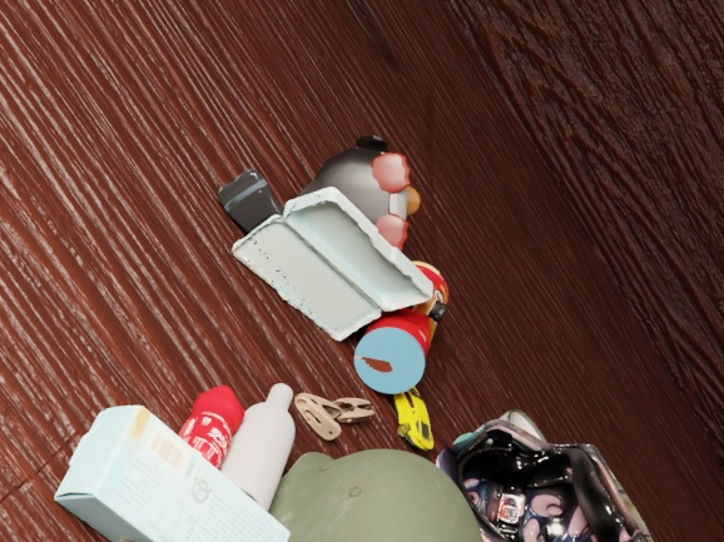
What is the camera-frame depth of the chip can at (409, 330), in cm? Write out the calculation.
Opposite edges: (443, 276), (370, 389)
Real size across the line of sight ~ 16.3 cm
Apparent size = sqrt((443 - 370)**2 + (389 - 276)**2) = 135 px
Focal length ~ 1150 px
Depth = focal length * real size / apparent size = 1150 * 16.3 / 135 = 138.9 cm
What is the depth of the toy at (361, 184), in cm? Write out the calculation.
Opposite edges: (329, 158), (418, 210)
Real size across the line of sight ~ 13.0 cm
Apparent size = sqrt((418 - 329)**2 + (210 - 158)**2) = 103 px
Depth = focal length * real size / apparent size = 1150 * 13.0 / 103 = 145.1 cm
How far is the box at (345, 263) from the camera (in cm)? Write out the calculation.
Opposite edges: (288, 201), (400, 310)
Real size across the line of sight ~ 16.5 cm
Apparent size = sqrt((400 - 288)**2 + (310 - 201)**2) = 156 px
Depth = focal length * real size / apparent size = 1150 * 16.5 / 156 = 121.6 cm
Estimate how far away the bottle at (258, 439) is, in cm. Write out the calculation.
Opposite edges: (286, 384), (242, 491)
Real size across the line of sight ~ 9.9 cm
Apparent size = sqrt((286 - 242)**2 + (491 - 384)**2) = 116 px
Depth = focal length * real size / apparent size = 1150 * 9.9 / 116 = 98.1 cm
